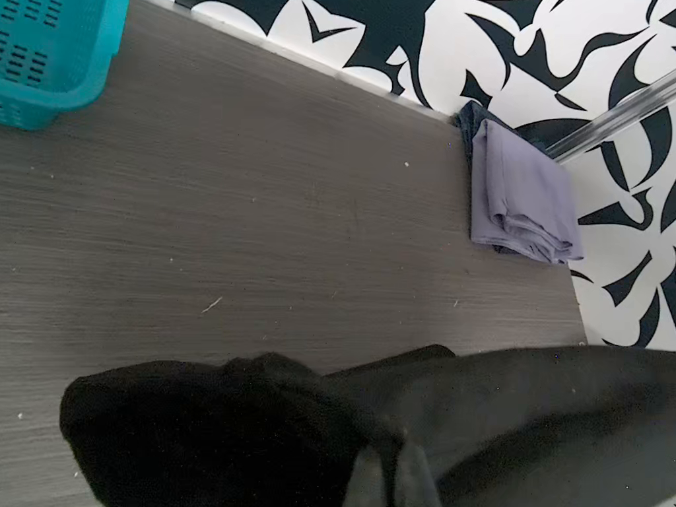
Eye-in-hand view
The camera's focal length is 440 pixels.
(1) Tell me the distance between the spot at column 376, row 455 and the spot at column 193, row 55. (Unit: cm)
Solution: Around 54.9 cm.
(2) Could you estimate how far the spot at column 292, row 267 is from the camera? (Unit: cm)
Solution: 52.2 cm, roughly.
(3) Range to the spot at column 669, row 28? (Unit: cm)
Solution: 63.7 cm, roughly.
(4) What's the depth of the spot at column 339, row 184 in this frame? (Unit: cm)
Solution: I'd estimate 59.5 cm.
(5) Report the depth value at the spot at column 278, row 250. (Unit: cm)
Solution: Estimated at 51.9 cm.
(6) How much distance separates the camera from the spot at column 200, row 74? (Unit: cm)
Solution: Roughly 53.7 cm.
(7) Farther one, the spot at column 193, row 55 or the spot at column 376, row 455?
Solution: Farther: the spot at column 193, row 55
(8) Work out how far the spot at column 339, row 184 is from the spot at column 292, row 267. (Unit: cm)
Solution: Best guess: 13.7 cm.
